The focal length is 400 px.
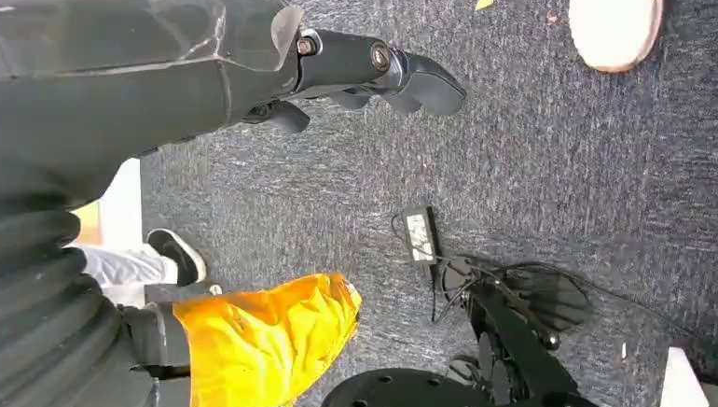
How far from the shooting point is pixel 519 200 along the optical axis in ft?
2.218

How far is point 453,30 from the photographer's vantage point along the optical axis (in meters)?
0.709

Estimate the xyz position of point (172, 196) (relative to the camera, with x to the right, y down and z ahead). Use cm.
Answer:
(-57.1, -2.1, 122.3)

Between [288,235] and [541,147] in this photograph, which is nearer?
[541,147]

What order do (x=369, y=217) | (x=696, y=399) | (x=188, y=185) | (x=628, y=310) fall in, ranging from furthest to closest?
(x=188, y=185) > (x=369, y=217) > (x=628, y=310) > (x=696, y=399)

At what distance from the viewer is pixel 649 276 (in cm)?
58.4

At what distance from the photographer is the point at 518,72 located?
25.89 inches

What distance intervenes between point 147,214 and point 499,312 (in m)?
1.193

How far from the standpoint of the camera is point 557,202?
2.109ft

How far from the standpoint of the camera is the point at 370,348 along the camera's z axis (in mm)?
883

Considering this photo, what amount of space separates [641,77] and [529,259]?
1.049 ft

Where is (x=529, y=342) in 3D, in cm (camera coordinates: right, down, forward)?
(19.2, 15.6, 44.6)

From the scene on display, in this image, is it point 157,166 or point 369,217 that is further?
point 157,166

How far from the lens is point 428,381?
0.274 metres

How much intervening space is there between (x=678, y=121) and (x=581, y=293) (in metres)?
0.285

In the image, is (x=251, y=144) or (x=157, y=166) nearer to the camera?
(x=251, y=144)

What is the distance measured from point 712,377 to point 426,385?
0.548 m

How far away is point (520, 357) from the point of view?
1.345 feet

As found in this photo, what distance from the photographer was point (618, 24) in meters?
0.539

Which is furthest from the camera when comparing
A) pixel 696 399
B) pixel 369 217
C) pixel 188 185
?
pixel 188 185

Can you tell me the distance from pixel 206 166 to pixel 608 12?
0.977 metres

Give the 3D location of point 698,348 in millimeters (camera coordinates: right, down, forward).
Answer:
(485, 207, 561)

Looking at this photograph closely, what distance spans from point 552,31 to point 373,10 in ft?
1.118
